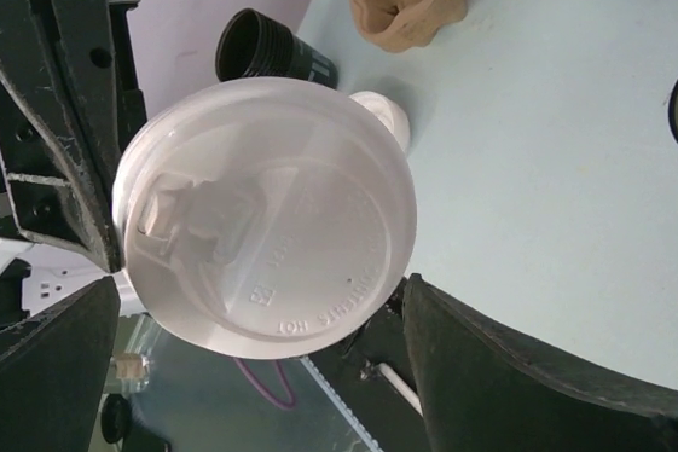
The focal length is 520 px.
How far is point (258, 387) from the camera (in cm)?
68.4
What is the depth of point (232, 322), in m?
0.155
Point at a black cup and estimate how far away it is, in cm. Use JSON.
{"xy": [261, 51], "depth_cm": 56.8}
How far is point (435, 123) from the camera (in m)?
0.536
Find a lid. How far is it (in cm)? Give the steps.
Position in the image: (265, 200)
Edges: (124, 255), (411, 180)
Apparent span = √((411 − 124)² + (255 − 180)²) = 297 px
Real span ≈ 8.2 cm
Distance from the camera = focal length × real span ÷ apparent span = 520 × 8.2 ÷ 297 = 14.4 cm
